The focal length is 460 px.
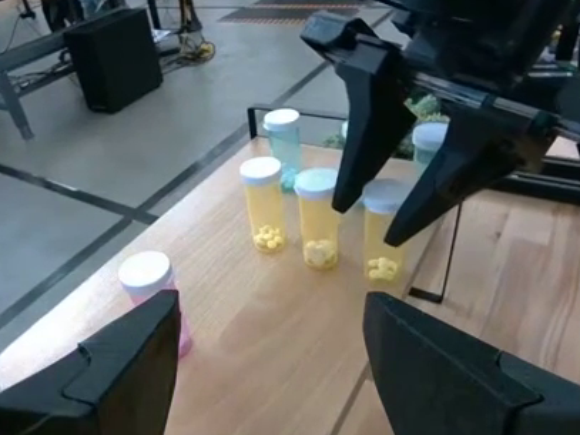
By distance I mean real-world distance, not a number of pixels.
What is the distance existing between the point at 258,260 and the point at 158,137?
8.660ft

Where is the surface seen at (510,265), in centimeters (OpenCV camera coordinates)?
(22.7, 5.1, 50.2)

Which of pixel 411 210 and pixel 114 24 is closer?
pixel 411 210

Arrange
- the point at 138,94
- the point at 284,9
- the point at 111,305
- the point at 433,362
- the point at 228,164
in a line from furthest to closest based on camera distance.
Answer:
the point at 284,9 > the point at 138,94 > the point at 228,164 > the point at 111,305 > the point at 433,362

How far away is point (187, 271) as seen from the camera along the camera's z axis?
30.9 cm

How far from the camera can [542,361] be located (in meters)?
0.406

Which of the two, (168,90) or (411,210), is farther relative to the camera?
(168,90)

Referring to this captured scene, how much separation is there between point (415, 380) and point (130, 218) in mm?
2157

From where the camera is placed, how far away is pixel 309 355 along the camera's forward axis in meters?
0.247

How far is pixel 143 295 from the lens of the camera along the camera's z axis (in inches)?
8.56

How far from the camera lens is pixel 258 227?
313 millimetres

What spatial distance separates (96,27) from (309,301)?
319.9 centimetres

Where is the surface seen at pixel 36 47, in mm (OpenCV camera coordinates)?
(-1700, -1141, 2949)

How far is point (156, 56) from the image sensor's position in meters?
3.365

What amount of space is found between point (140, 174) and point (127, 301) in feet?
7.464

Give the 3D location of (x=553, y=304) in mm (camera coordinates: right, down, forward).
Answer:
(245, 82, 455)

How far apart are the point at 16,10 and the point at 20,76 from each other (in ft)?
1.752

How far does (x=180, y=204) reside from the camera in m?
0.379

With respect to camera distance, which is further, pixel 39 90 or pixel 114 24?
pixel 39 90

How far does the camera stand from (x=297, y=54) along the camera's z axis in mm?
3760

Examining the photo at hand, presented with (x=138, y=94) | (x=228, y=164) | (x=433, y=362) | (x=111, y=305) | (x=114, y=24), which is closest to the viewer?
(x=433, y=362)

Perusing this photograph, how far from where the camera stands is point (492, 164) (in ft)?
0.846

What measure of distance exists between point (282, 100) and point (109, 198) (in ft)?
4.462
